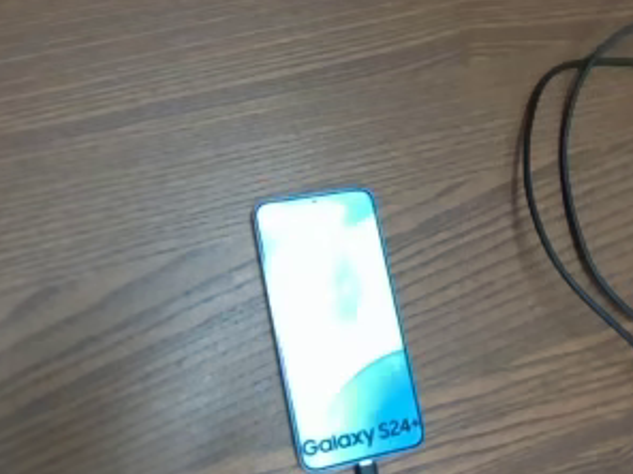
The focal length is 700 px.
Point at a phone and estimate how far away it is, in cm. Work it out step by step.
Position in the image: (319, 244)
Opposite edges: (311, 194), (364, 460)
Size in pixels = √((364 - 311)² + (460 - 194)²) = 271 px
Physical size ≈ 15.8 cm
Depth = focal length × physical size / size in pixels = 700 × 15.8 / 271 = 40.8 cm
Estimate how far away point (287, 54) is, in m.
0.444
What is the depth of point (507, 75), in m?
0.479
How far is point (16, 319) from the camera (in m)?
0.375
